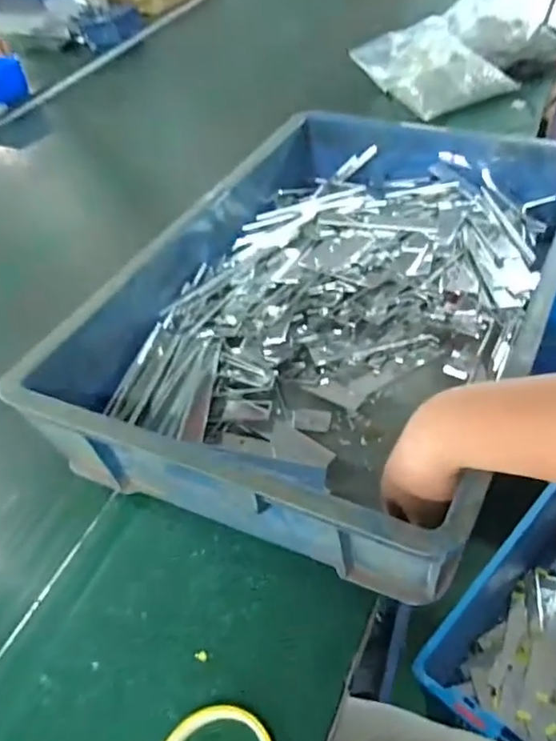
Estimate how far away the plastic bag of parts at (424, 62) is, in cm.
113.1
